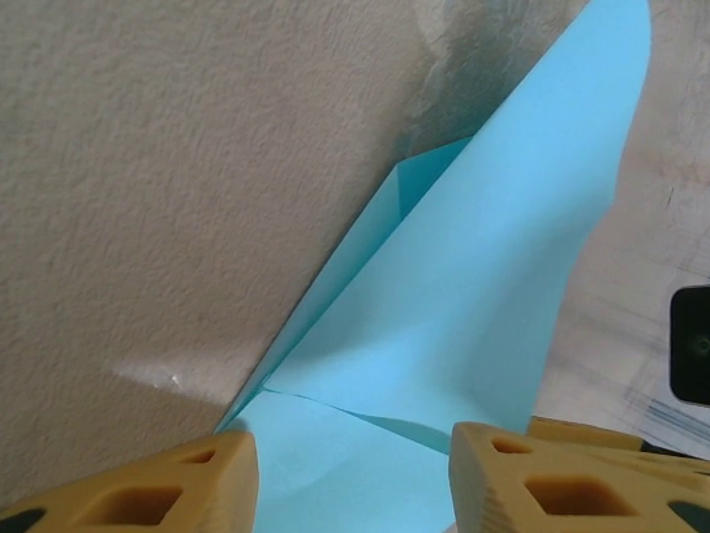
Is the paper at (x=420, y=332) less than 69 mm from the gripper's fingertips?
Answer:
yes
